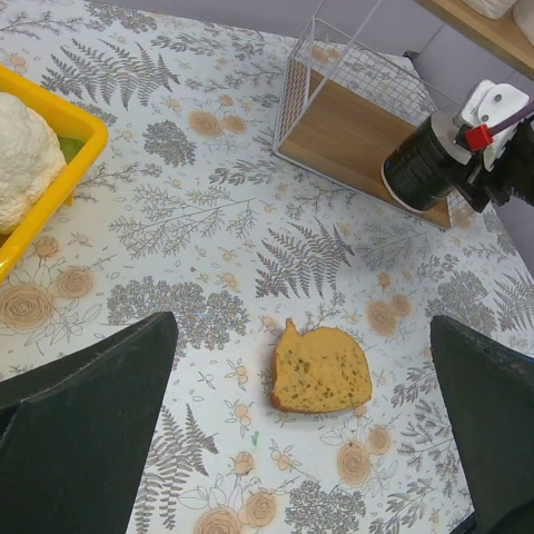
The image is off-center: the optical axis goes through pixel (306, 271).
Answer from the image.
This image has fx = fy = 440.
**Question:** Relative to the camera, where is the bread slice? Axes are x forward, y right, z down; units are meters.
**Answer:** (0.426, 0.015, 0.096)

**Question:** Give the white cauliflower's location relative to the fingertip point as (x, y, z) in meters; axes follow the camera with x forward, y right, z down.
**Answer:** (0.154, -0.206, -0.097)

